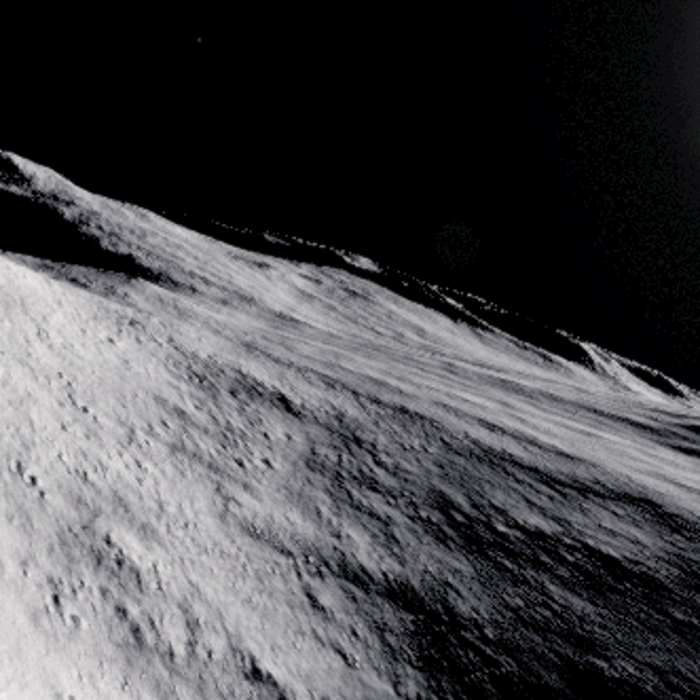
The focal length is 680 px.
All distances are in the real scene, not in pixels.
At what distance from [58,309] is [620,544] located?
54.8m

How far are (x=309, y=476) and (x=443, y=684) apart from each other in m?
20.3

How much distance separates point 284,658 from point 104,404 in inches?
886

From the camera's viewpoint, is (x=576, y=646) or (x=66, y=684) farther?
(x=576, y=646)

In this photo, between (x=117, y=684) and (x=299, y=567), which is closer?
(x=117, y=684)

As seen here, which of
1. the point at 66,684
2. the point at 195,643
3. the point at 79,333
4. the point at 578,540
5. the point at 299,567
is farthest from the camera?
the point at 578,540

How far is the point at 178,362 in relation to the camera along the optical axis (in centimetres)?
6749

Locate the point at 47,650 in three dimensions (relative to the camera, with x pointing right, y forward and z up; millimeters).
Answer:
(-11003, 24984, -10799)

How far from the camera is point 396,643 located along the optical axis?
129 feet

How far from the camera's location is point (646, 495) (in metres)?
82.3

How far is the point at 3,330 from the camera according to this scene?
46600mm

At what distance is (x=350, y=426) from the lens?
236 ft

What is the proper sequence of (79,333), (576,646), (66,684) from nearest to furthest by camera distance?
(66,684) → (576,646) → (79,333)

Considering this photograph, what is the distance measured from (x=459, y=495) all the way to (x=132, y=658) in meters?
40.1

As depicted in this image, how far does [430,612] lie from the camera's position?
43.5 m

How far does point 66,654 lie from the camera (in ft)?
83.9

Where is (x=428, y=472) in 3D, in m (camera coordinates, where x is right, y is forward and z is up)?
(7.33, 66.36, -11.56)

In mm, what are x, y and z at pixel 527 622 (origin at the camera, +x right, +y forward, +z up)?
(11371, 45968, -17507)

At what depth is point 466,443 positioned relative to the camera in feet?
266

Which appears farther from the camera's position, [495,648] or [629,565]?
[629,565]

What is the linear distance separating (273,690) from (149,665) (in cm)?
621

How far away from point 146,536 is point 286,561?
9318mm

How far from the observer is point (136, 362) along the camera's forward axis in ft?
196
